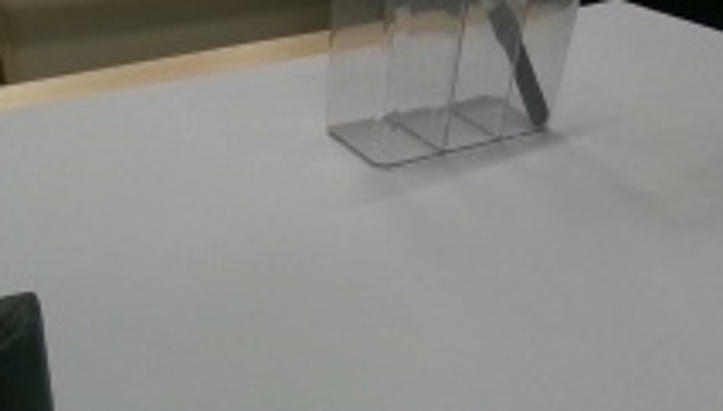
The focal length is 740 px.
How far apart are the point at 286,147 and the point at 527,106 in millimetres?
139

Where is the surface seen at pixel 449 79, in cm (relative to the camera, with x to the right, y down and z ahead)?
(4.5, -6.3, 38.8)

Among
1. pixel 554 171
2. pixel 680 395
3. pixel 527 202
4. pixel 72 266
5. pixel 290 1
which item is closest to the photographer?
pixel 680 395

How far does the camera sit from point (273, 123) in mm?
433

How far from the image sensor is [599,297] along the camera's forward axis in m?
0.307

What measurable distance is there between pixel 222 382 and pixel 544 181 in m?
0.219

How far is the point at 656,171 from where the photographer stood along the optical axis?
0.415 meters

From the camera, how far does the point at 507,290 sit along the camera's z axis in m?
0.306

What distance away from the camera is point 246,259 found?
0.310m

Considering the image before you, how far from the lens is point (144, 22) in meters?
1.596

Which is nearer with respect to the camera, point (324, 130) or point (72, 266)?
point (72, 266)

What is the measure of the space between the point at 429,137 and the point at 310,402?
19.5 cm

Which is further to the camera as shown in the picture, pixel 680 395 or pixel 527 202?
pixel 527 202

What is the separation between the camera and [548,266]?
324 mm

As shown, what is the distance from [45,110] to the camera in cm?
42.7

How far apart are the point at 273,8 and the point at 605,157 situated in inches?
57.99

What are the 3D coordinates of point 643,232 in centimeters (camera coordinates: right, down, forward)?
(13.3, 1.4, 35.5)

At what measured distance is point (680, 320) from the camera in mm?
297

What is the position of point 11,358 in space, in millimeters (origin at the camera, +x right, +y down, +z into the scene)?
(-38, 17, 78)

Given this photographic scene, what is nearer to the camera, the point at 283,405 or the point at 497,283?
the point at 283,405

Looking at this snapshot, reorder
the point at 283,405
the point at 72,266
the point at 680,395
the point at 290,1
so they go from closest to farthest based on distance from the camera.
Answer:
the point at 283,405 → the point at 680,395 → the point at 72,266 → the point at 290,1

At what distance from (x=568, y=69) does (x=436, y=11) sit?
21.6 centimetres

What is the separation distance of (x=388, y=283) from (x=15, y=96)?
1.083 ft
